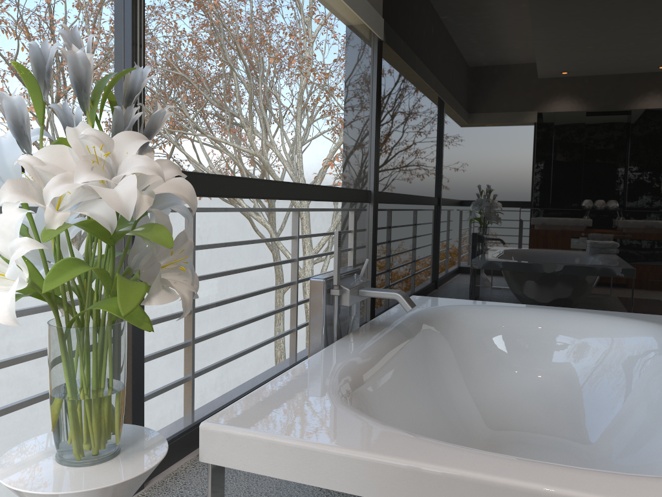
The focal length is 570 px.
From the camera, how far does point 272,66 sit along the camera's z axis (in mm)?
18929

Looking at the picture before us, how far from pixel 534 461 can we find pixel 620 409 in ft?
4.85

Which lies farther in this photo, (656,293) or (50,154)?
(656,293)

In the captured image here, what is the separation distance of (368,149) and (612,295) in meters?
4.34

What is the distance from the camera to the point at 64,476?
1.02 metres

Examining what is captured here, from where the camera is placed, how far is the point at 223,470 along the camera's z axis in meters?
1.29

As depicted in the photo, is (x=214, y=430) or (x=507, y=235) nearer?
(x=214, y=430)

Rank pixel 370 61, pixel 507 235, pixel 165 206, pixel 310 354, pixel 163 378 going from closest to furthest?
1. pixel 165 206
2. pixel 310 354
3. pixel 163 378
4. pixel 507 235
5. pixel 370 61

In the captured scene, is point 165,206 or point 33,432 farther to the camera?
point 33,432

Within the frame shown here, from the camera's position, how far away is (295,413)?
1.28m

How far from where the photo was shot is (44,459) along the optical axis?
108 cm

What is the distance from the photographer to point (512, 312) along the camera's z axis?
2698mm

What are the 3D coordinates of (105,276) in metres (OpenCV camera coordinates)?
(-0.40, 0.06, 1.02)

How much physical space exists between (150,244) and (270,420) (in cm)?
49

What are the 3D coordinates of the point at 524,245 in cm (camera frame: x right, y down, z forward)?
(133, 2, 392)

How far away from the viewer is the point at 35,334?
2510 mm

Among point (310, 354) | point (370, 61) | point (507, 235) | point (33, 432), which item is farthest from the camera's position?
point (370, 61)

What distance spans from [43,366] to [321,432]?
1.81 meters

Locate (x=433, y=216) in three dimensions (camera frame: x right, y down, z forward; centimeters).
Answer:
(74, -19, 414)

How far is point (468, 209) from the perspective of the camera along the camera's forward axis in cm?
405

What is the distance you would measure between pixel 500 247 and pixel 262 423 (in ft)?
10.1

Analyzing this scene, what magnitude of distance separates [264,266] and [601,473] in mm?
4172

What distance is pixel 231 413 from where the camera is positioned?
1.27 meters
